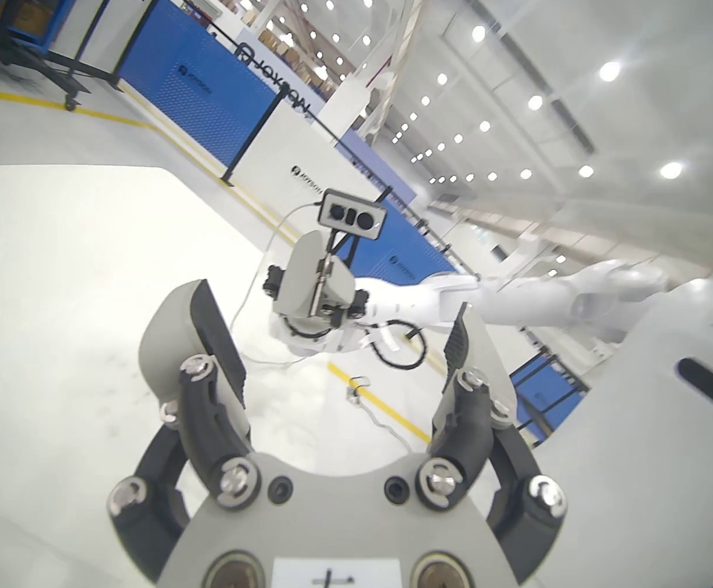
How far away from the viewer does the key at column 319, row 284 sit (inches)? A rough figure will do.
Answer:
7 inches
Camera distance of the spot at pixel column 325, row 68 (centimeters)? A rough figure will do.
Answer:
550 centimeters
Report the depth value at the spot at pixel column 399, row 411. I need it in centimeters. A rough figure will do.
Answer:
214 centimeters
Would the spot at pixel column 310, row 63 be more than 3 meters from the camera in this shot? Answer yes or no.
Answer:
Yes
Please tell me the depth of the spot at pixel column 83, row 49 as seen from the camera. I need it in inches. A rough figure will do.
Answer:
73 inches
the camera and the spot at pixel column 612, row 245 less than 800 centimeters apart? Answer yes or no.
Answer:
Yes
